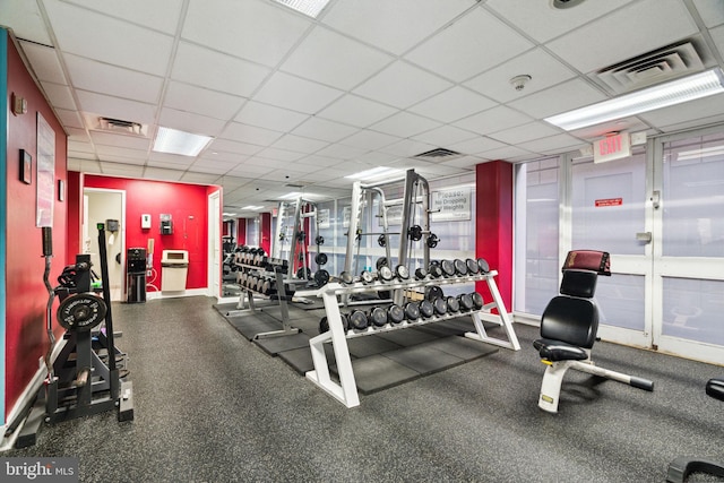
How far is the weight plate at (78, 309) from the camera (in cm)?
225.6
